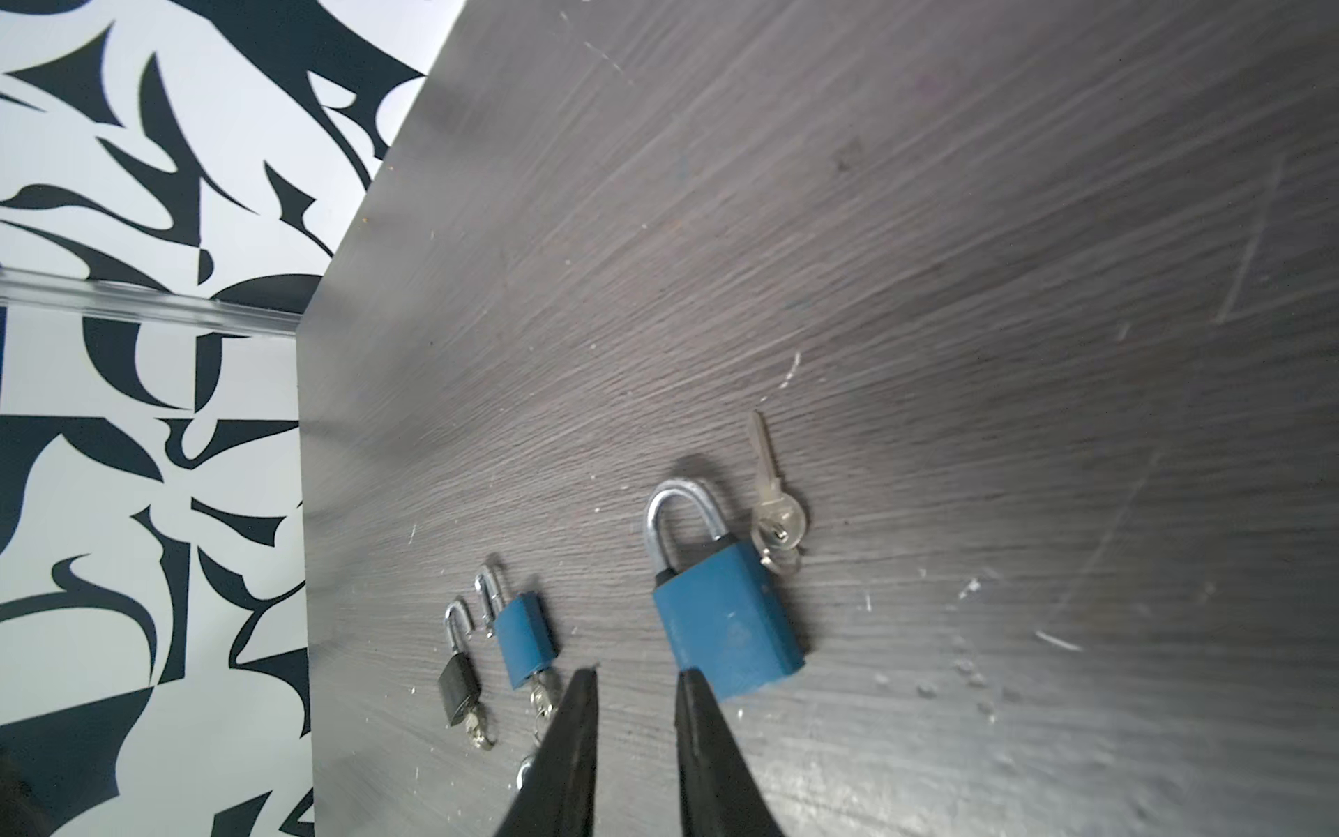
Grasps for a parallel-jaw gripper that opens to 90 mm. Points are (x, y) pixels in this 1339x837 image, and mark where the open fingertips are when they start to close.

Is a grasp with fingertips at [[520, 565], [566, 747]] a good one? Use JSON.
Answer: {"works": true}

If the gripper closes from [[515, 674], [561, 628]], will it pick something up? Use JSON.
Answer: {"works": true}

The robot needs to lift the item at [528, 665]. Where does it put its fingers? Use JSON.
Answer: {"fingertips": [[504, 673], [572, 618]]}

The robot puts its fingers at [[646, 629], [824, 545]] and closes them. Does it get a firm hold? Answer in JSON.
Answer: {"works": true}

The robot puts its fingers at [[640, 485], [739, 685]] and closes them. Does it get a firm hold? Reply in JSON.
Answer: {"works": true}

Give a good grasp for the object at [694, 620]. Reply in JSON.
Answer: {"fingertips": [[650, 611], [787, 516]]}

